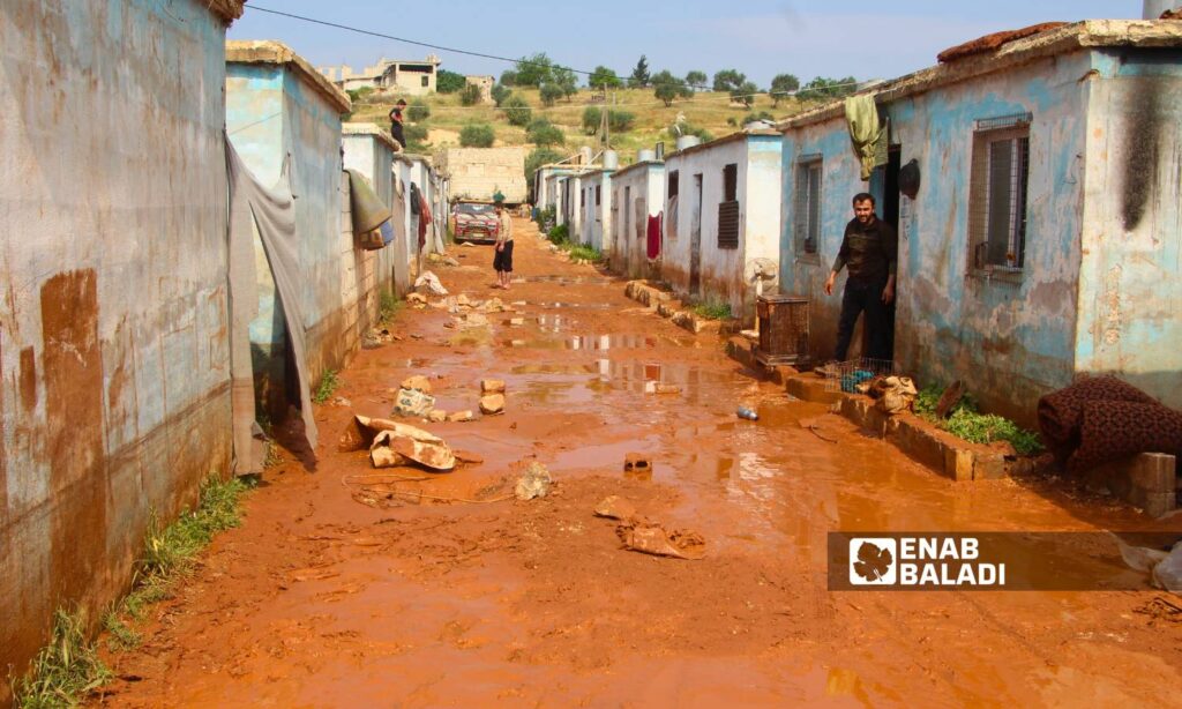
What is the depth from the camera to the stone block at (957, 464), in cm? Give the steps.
Edge pixels: (959, 447), (959, 481)
Actual size across the view ≈ 24.5 cm
Size in pixels = 481 − 447 = 34 px
Focal length ≈ 1020 px
Depth = focal length × actual size / size in pixels = 1020 × 24.5 / 34 = 735.0 cm
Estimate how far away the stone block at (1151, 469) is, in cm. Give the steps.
Edge pixels: (1128, 472), (1176, 472)
Actual size across the view ≈ 30.4 cm
Size in pixels = 1176 − 1128 = 48 px
Depth = focal length × actual size / size in pixels = 1020 × 30.4 / 48 = 646.0 cm
